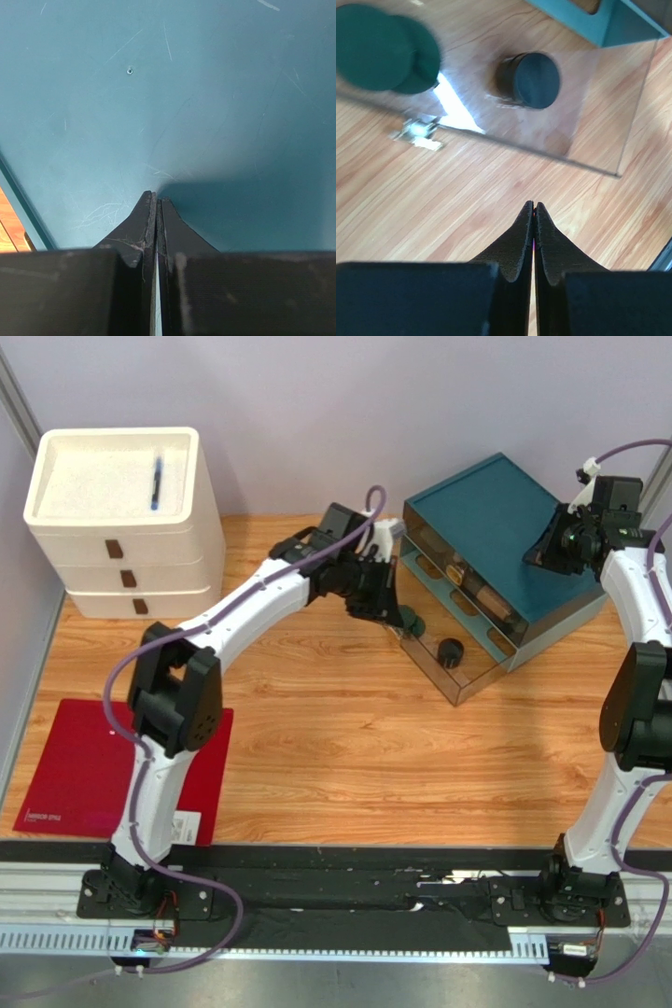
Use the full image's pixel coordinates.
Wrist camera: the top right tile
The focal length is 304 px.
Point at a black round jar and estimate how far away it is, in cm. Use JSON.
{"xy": [531, 79], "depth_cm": 24.1}
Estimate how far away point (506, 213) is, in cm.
29.4
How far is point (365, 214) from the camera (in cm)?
22.5
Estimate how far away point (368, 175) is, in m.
0.222
